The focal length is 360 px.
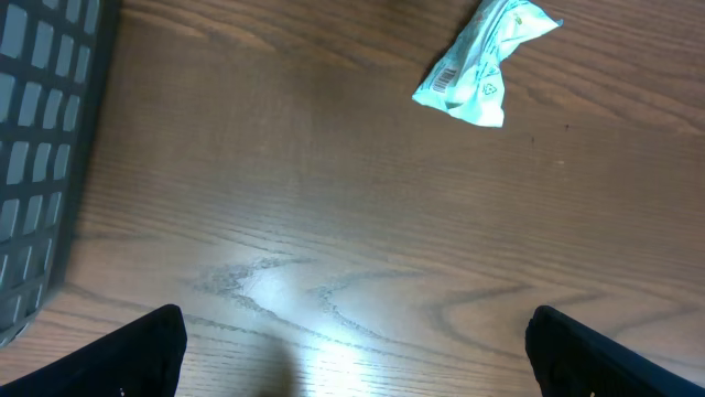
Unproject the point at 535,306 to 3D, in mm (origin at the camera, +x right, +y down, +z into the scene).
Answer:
(184, 109, 364)

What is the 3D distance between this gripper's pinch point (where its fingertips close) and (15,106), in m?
0.23

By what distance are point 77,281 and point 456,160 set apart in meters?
0.36

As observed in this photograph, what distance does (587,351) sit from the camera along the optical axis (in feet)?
0.23

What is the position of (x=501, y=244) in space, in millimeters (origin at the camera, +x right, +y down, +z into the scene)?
(145, 44, 354)

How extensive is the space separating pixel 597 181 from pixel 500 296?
0.499 feet

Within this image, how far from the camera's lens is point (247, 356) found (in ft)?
1.11

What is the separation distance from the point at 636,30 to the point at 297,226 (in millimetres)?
382

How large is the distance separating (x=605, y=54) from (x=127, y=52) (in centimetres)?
44.4

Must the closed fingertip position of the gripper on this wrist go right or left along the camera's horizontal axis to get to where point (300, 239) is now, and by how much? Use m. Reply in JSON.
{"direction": "left", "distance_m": 0.051}

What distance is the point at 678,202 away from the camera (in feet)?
1.22

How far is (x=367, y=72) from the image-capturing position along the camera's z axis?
1.069ft

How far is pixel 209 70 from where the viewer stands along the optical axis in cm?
31.1

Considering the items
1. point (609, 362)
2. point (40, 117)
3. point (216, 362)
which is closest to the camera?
point (609, 362)

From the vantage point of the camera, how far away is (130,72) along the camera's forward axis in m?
0.30

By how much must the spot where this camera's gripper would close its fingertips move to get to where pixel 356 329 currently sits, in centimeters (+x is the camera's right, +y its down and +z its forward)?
(0.2, 9.2, 25.1)

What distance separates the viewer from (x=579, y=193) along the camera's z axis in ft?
1.18

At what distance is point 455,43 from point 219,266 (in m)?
0.29

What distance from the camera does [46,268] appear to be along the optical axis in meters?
0.28

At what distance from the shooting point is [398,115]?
332mm

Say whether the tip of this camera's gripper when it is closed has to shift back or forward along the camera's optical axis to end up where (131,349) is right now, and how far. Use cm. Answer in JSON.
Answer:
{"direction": "back", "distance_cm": 2.1}

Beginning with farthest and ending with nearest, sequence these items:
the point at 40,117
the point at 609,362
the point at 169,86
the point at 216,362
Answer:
the point at 216,362 → the point at 169,86 → the point at 40,117 → the point at 609,362

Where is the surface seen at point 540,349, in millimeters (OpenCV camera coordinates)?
(46, 38, 89)

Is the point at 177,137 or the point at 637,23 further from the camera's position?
the point at 637,23

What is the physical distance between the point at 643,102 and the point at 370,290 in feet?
1.09

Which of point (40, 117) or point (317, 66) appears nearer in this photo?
point (40, 117)

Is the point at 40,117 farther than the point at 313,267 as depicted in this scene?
No
